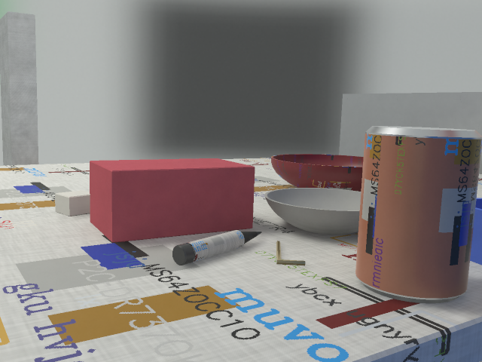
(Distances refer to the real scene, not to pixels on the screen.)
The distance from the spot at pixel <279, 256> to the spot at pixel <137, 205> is 0.134 metres.
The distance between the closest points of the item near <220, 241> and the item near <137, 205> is 0.042 metres.
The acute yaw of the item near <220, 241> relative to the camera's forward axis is 39 degrees.
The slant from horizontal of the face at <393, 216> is 90 degrees.
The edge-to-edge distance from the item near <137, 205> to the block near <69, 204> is 0.037 metres.
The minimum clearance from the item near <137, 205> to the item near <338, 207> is 0.013 metres.
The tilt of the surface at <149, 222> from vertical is 0 degrees.
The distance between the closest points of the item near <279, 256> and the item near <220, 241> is 0.017 metres.
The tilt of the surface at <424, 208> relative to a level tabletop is 90 degrees.
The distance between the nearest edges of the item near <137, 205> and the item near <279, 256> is 0.059 metres.
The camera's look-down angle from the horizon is 8 degrees.
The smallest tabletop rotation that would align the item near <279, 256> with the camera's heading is 3 degrees.
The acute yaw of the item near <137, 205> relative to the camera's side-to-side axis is 30 degrees.
